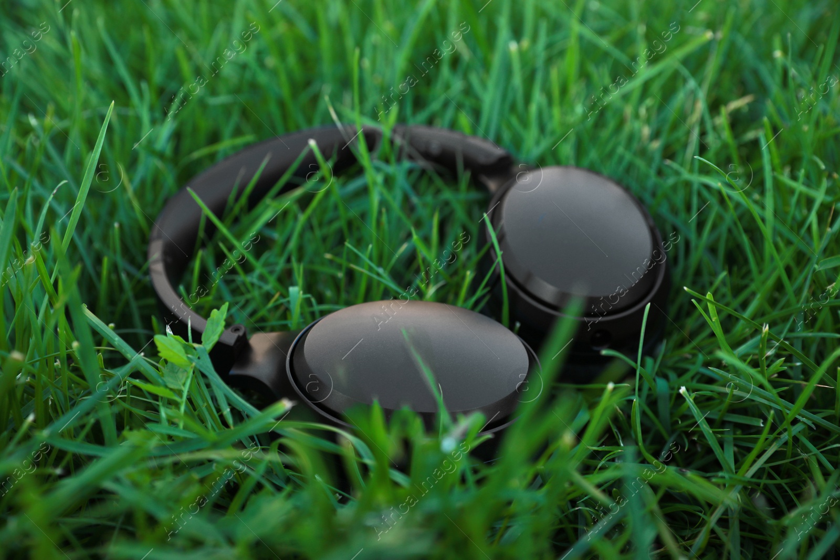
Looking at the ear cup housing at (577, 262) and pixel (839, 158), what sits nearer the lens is the ear cup housing at (577, 262).
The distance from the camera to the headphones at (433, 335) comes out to 25 centimeters.
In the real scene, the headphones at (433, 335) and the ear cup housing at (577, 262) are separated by 5 centimeters, point to point.
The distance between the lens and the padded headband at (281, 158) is 32 centimeters.
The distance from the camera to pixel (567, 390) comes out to 28 centimeters.
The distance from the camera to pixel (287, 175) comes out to 32 centimeters.
